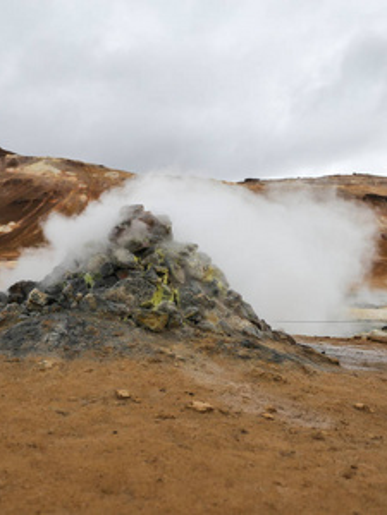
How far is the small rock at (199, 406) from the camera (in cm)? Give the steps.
Edge pixels: (188, 403), (214, 410)
Physical span ≈ 29.7 cm
Span in the image = √((214 − 188)² + (410 − 403)²) = 27 px
Focal length ≈ 450 px
Distance = focal length × physical span ÷ span in the image = 450 × 29.7 ÷ 27 = 495.0 cm
